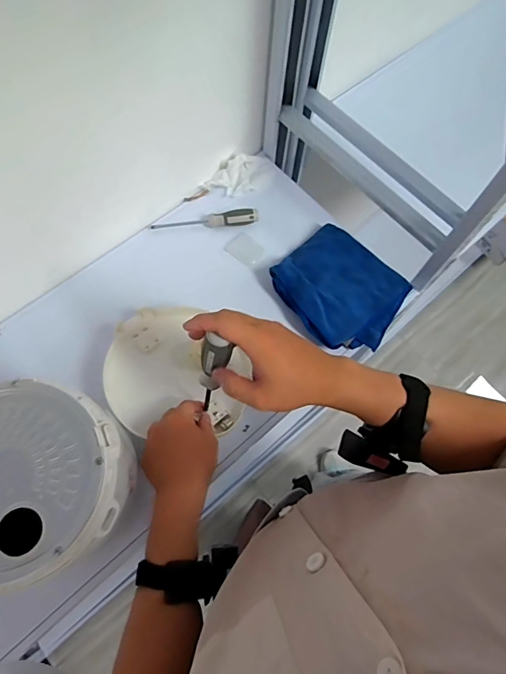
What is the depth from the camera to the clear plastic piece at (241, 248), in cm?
76.1
